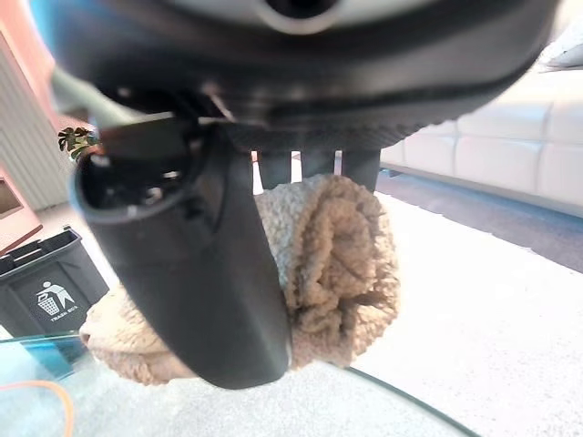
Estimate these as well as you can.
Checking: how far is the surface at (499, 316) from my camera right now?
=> 0.524 metres from the camera.
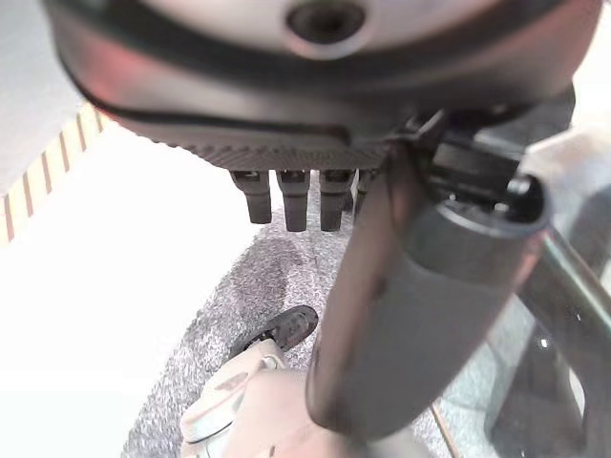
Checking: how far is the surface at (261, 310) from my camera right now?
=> 0.576 metres from the camera.
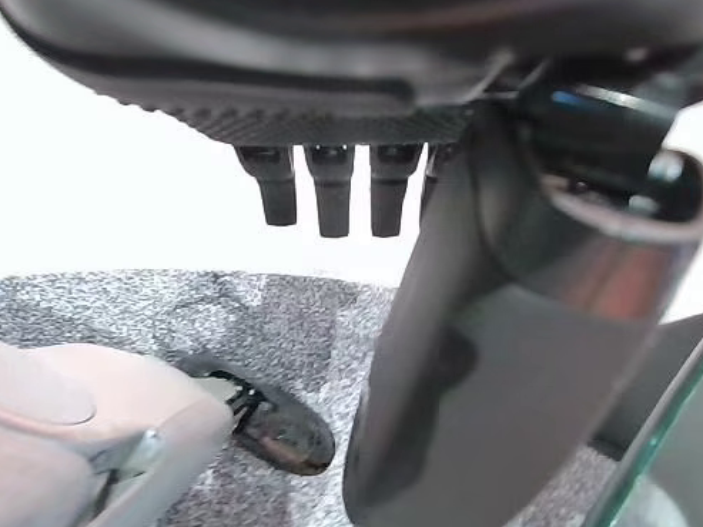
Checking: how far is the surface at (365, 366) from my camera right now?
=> 0.496 metres from the camera.
